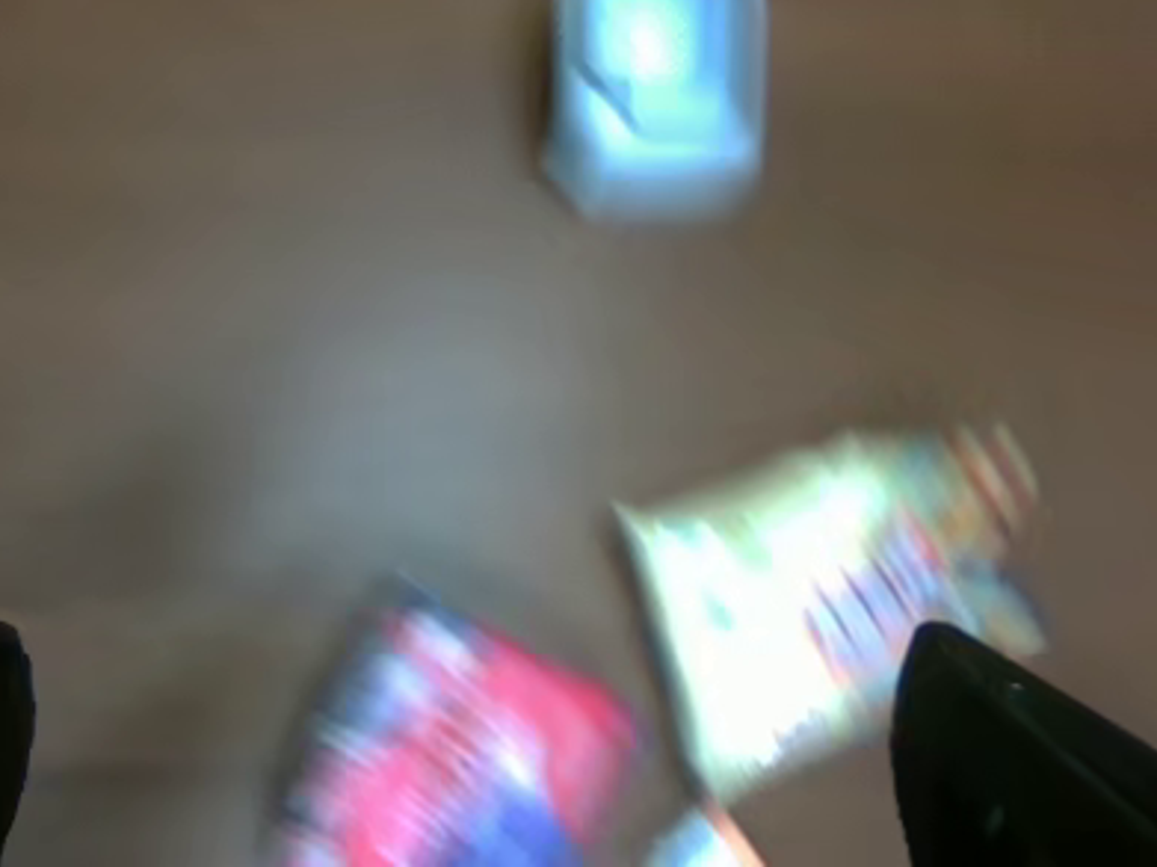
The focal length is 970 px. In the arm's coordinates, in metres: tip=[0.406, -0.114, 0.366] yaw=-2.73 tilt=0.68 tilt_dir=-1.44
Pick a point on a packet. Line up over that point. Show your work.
Packet: pixel (844, 542)
Spot straight below the gripper: (267, 555)
Error right in the image ~ 0.276 m
Error up in the image ~ 0.007 m
Image right, in the arm's axes = (cos(yaw), sin(yaw)) = (cos(-2.73), sin(-2.73)) = (-0.916, -0.400)
Image up, in the arm's axes = (-sin(yaw), cos(yaw)) = (0.400, -0.916)
Move = error right * image right + error up * image up = 0.276 * (-0.916, -0.400) + 0.007 * (0.400, -0.916) = (-0.250, -0.117) m
New position = tip + move = (0.406, -0.114) + (-0.250, -0.117) = (0.156, -0.231) m
Length of the move = sqrt((-0.250)**2 + (-0.117)**2) = 0.276 m
Lined up before moving (within 0.02 m)? 0.276 >= 0.02, so no
